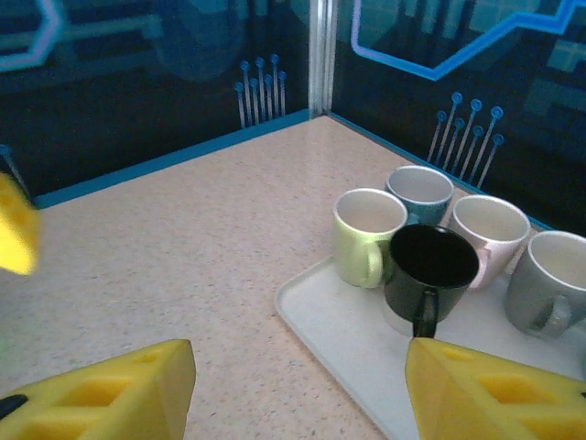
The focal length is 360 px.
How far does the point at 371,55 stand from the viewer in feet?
2.380

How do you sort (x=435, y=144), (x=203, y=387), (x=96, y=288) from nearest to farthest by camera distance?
(x=203, y=387), (x=96, y=288), (x=435, y=144)

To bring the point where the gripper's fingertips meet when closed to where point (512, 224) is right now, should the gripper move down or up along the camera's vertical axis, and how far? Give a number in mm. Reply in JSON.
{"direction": "up", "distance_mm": 34}

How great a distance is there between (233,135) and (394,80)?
355 mm

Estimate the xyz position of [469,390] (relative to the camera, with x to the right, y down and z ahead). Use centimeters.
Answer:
(3.1, 3.0, 6.4)

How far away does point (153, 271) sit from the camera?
479 millimetres

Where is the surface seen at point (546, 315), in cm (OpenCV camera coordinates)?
(25.4, 9.3, 35.8)

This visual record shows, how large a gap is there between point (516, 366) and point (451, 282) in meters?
0.319

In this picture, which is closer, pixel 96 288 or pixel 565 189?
pixel 96 288

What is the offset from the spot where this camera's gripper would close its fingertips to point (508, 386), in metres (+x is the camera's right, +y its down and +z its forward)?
(0.041, -0.002, -0.023)

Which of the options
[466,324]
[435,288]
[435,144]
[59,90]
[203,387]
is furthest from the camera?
[435,144]

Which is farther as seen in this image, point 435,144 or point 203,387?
point 435,144

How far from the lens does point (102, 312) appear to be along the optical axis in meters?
0.431

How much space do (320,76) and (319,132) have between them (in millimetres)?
159

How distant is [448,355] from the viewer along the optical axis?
78 mm

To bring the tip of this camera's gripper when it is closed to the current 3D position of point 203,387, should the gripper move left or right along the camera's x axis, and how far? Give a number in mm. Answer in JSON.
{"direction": "left", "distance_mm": 93}

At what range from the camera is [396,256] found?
0.380 metres

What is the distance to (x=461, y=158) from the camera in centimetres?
64.7

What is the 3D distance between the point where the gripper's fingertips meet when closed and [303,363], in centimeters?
31.0

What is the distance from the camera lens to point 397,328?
0.402 metres

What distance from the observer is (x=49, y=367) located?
14.87 inches

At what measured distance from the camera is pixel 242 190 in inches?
24.36

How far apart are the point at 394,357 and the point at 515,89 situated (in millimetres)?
435

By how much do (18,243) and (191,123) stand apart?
57.6 centimetres

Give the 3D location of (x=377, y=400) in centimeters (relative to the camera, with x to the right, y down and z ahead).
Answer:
(8.2, 17.3, 34.9)

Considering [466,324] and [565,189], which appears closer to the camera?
[466,324]

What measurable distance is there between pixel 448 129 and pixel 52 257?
67.3 centimetres
